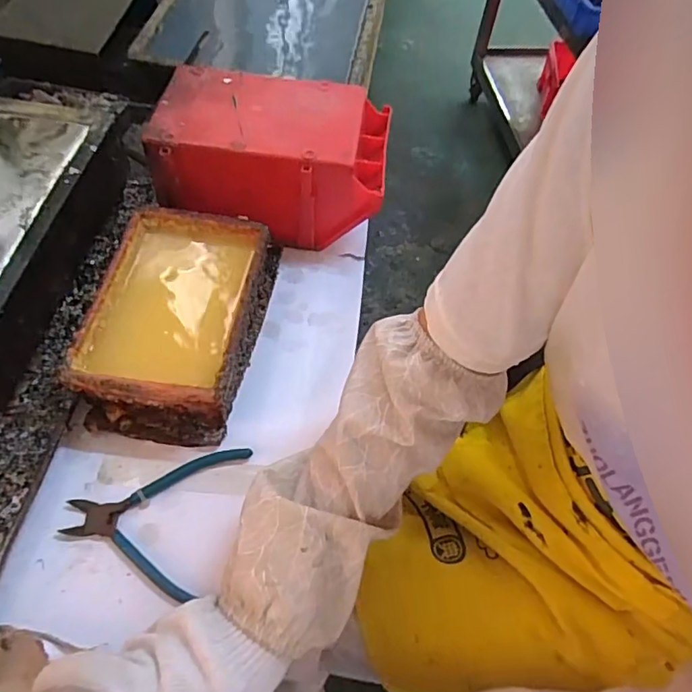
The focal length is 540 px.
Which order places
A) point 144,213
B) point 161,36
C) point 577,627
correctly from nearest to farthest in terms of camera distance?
1. point 577,627
2. point 144,213
3. point 161,36

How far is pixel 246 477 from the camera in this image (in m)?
0.455

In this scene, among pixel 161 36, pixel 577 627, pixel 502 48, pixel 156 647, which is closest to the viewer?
pixel 156 647

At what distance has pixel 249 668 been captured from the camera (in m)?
0.325

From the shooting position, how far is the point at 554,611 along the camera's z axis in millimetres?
410

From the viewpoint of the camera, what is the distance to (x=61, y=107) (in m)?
0.577

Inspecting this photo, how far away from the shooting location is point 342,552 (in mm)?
350

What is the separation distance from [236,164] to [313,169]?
0.078 metres

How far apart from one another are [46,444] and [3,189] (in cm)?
24.4

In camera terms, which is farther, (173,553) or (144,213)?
(144,213)

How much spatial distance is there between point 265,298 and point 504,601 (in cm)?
35.1

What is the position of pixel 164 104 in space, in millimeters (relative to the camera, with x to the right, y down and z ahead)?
(-182, -242, 539)

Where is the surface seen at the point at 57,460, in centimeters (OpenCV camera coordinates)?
(-24.2, 9.6, 45.1)

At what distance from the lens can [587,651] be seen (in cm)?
39.5

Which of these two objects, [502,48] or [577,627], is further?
[502,48]

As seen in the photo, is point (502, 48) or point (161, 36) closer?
point (161, 36)

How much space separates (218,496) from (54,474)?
0.136m

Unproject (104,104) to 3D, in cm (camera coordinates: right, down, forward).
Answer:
(-26.2, -26.2, 58.4)

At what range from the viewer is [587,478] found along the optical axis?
413 mm

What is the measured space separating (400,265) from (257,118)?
112.8 cm

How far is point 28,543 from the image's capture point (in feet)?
1.361

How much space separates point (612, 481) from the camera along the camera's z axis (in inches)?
12.32

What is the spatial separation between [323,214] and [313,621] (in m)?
0.380
